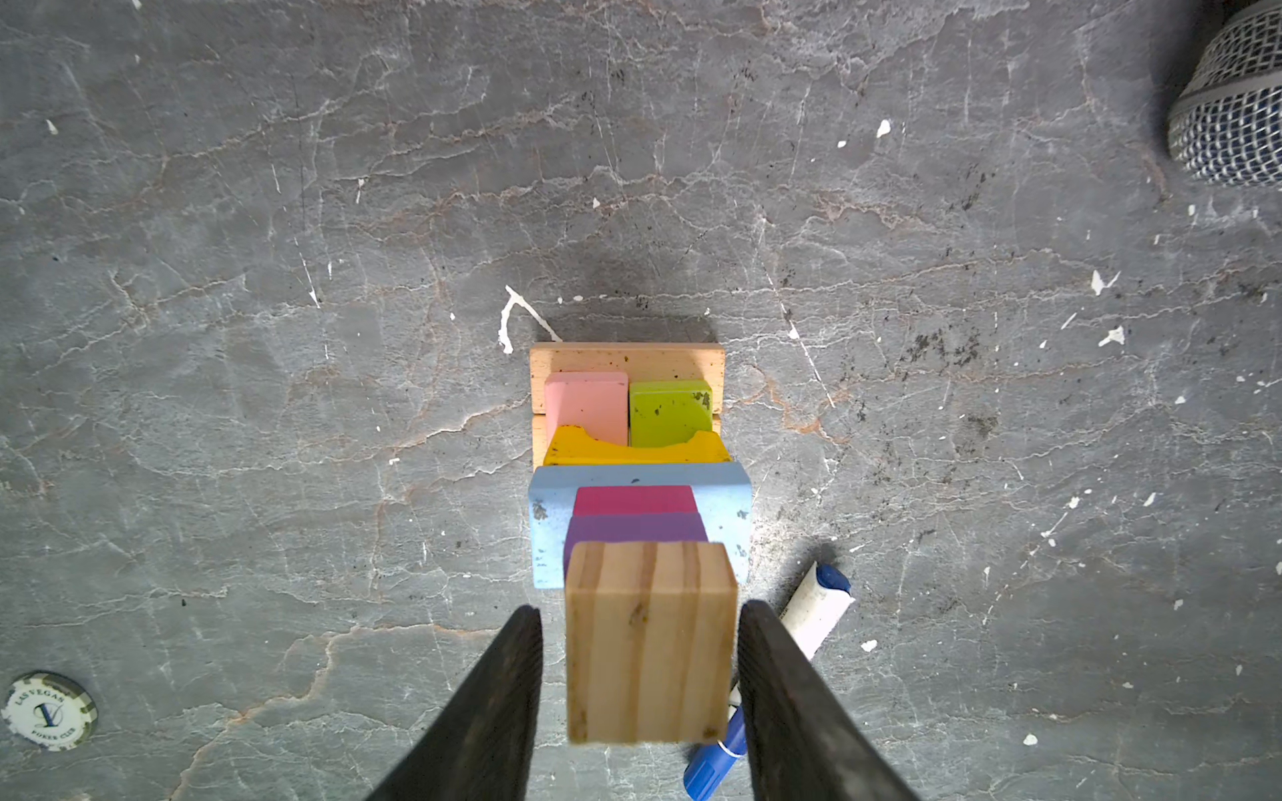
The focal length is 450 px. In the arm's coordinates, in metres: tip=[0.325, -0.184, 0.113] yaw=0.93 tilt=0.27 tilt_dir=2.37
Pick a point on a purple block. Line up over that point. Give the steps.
Purple block: pixel (674, 526)
Going straight down, the gripper lands at: (636, 638)
Gap right in the image ≈ 0.008 m
Gap up in the image ≈ 0.019 m
Image right, in the arm's axes = (cos(yaw), sin(yaw)) = (cos(0.93), sin(0.93)) = (0.598, 0.802)
Image up, in the arm's axes = (-sin(yaw), cos(yaw)) = (-0.802, 0.598)
Move = gap right × image right + gap up × image up = 0.008 × (0.598, 0.802) + 0.019 × (-0.802, 0.598) = (-0.010, 0.018) m
New position = tip + move = (0.325, -0.184) + (-0.010, 0.018) = (0.315, -0.166) m
Length of the move = √((-0.010)² + 0.018²) = 0.021 m
Lined up already (within 0.02 m)? 0.021 ≥ 0.02, so no
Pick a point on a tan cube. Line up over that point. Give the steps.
Tan cube: pixel (652, 596)
Going straight down, the gripper lands at: (636, 638)
Gap right in the image ≈ 0.001 m
Gap up in the image ≈ 0.021 m
Image right, in the arm's axes = (cos(yaw), sin(yaw)) = (cos(0.93), sin(0.93)) = (0.598, 0.802)
Image up, in the arm's axes = (-sin(yaw), cos(yaw)) = (-0.802, 0.598)
Move = gap right × image right + gap up × image up = 0.001 × (0.598, 0.802) + 0.021 × (-0.802, 0.598) = (-0.016, 0.013) m
New position = tip + move = (0.325, -0.184) + (-0.016, 0.013) = (0.309, -0.171) m
Length of the move = √((-0.016)² + 0.013²) = 0.021 m
Lined up already (within 0.02 m)? 0.021 ≥ 0.02, so no
